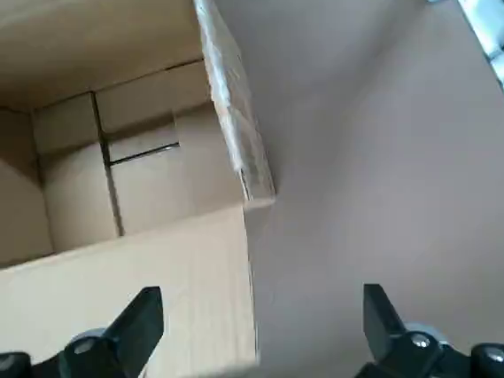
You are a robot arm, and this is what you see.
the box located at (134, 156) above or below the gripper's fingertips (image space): above
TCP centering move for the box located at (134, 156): left by 211 mm, up by 29 mm
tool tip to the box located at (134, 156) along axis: 346 mm
